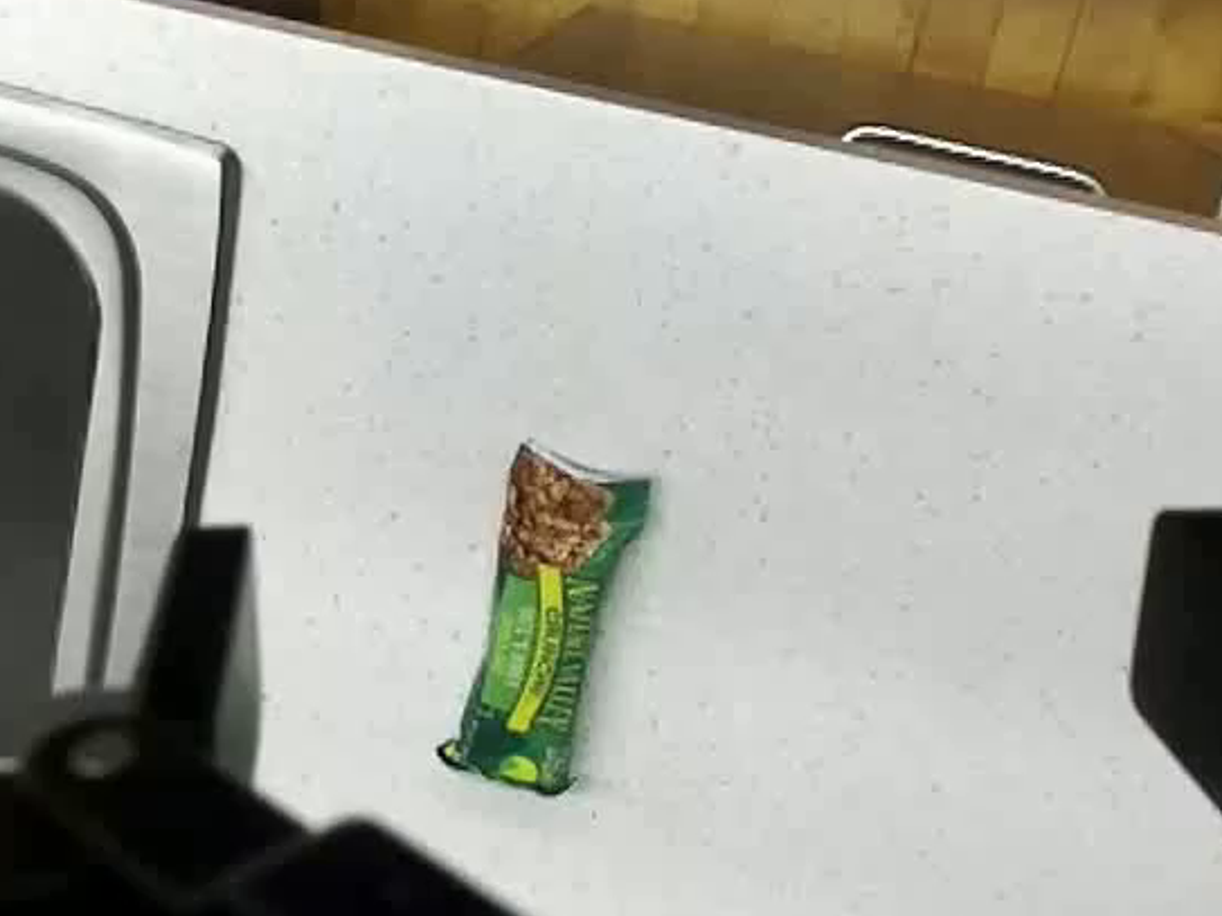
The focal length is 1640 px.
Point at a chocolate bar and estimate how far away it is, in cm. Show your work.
Location: (545, 626)
Edge pixels: (498, 782), (585, 468)
Apparent size = sqrt((585 - 498)^2 + (782 - 468)^2) = 326 px
Physical size ≈ 12.4 cm
Distance from the camera = focal length * physical size / apparent size = 1640 * 12.4 / 326 = 62.4 cm
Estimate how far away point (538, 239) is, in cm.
57.3
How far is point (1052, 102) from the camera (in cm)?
132.8
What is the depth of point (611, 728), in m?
0.62
